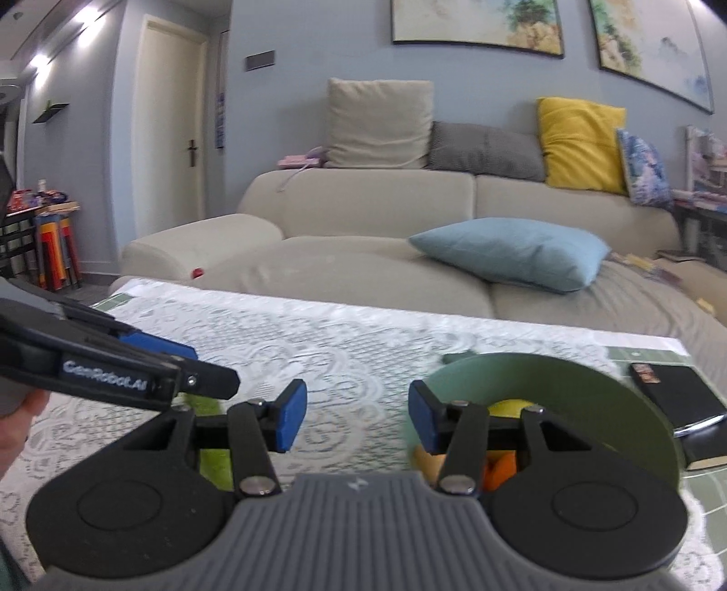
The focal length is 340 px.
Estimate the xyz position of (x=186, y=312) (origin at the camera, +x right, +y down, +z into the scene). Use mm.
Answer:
(-311, 10, 562)

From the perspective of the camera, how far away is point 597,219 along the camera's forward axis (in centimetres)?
104.6

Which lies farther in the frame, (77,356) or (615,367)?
(615,367)

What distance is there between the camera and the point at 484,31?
104.6cm

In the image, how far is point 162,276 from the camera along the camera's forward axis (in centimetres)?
83.0

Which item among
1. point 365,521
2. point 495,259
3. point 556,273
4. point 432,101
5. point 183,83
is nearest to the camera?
point 365,521

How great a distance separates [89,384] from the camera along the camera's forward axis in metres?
0.088

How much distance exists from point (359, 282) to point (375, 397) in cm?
38.6

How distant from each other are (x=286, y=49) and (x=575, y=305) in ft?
5.458

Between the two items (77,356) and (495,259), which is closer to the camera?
(77,356)

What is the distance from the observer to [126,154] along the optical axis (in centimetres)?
184.4

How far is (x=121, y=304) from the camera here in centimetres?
59.2

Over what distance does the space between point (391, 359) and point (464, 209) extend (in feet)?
3.092

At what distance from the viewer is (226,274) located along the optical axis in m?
0.790

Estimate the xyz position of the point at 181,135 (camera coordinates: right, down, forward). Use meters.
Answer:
(-1.546, -1.490, 2.401)

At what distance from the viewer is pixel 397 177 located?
4.128 ft

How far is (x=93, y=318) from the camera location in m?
0.159

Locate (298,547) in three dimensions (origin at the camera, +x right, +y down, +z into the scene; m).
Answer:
(-0.009, 0.036, 0.041)

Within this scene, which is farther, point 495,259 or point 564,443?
point 495,259

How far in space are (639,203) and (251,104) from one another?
1.847 m

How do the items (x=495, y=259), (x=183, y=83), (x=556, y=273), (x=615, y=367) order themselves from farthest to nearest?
1. (x=183, y=83)
2. (x=495, y=259)
3. (x=556, y=273)
4. (x=615, y=367)

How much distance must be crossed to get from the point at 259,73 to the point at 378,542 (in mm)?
1884

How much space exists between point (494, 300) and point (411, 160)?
2.711 ft
